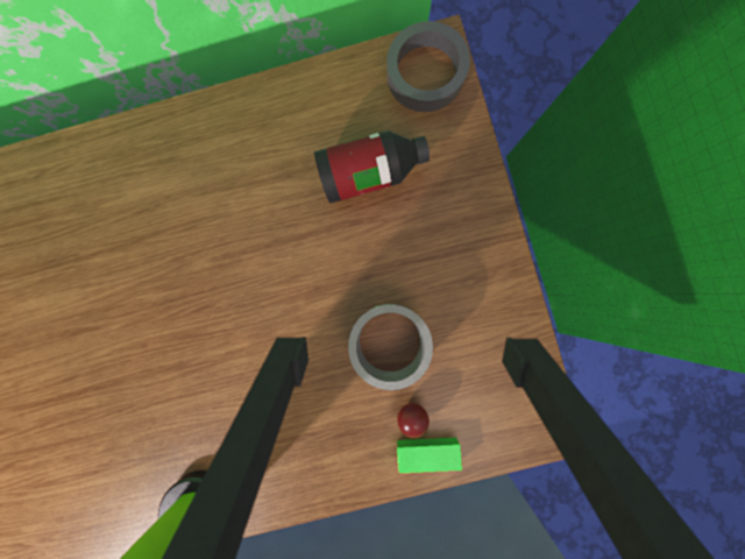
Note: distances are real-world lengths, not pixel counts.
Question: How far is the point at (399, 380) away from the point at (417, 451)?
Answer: 94mm

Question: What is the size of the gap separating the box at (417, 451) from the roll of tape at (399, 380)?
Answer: 75mm

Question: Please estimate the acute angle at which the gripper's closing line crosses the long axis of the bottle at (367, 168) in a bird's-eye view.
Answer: 15 degrees

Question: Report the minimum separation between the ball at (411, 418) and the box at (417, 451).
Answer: 12mm

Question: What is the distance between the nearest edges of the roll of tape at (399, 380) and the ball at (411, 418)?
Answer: 28mm

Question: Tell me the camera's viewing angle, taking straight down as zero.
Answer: 4 degrees

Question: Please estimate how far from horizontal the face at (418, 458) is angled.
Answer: 0 degrees

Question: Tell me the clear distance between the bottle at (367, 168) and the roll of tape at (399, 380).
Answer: 134mm

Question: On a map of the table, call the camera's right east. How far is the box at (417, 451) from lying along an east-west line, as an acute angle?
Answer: 4 degrees

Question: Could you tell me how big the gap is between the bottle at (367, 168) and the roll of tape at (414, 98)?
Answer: 49mm

